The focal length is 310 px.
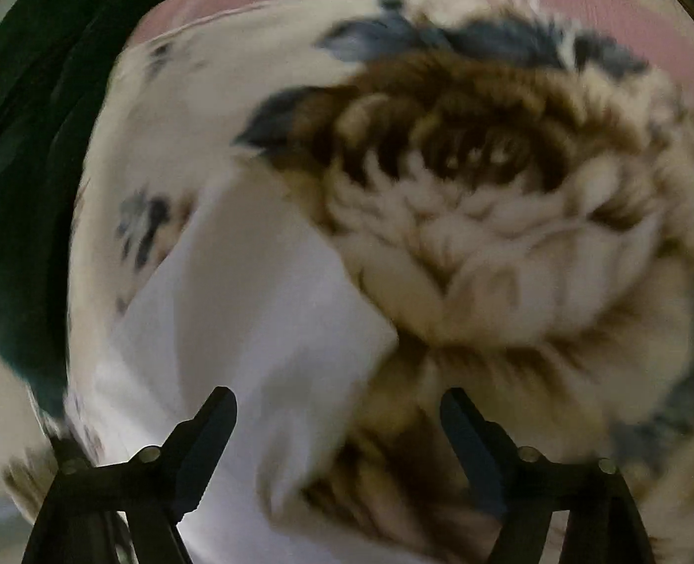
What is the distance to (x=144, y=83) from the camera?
0.885 ft

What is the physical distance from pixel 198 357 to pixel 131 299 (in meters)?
0.120

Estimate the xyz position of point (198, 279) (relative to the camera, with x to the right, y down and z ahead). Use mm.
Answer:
(-102, -3, 192)

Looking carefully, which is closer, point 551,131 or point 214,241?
point 551,131

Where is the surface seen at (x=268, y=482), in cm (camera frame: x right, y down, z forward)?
(-5.0, 12.7, 16.0)

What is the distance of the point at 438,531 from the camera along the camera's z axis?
0.115m

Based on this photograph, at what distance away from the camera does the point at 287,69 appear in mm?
173

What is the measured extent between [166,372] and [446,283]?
0.216 metres

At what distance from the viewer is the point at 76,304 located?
32.8 centimetres

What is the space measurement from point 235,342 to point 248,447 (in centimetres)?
7.0

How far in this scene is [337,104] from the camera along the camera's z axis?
0.496 ft

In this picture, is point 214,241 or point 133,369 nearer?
point 214,241

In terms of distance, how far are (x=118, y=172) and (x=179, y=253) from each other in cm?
19.6

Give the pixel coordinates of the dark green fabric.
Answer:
(19,197)

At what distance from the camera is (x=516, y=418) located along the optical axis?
0.106 meters

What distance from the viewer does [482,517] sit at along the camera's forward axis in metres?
0.108

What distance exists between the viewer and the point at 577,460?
9.0 cm

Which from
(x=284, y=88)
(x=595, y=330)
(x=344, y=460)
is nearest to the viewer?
(x=595, y=330)
